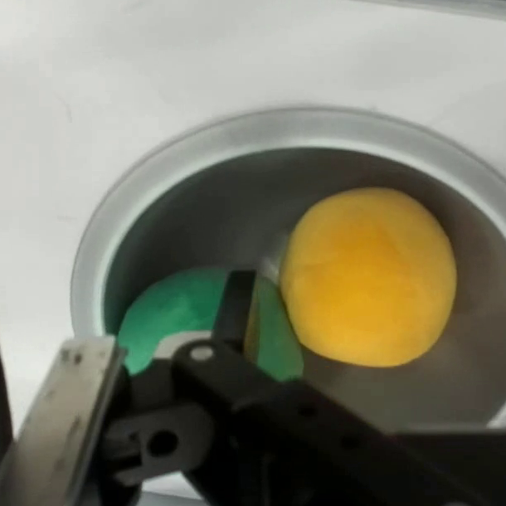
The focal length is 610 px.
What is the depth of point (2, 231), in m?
0.197
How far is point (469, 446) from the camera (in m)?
0.092
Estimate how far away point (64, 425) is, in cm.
9.4
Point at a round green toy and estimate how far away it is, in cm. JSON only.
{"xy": [175, 307], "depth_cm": 19.5}
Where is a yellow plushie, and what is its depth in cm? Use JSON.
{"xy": [367, 268], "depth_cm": 18.9}
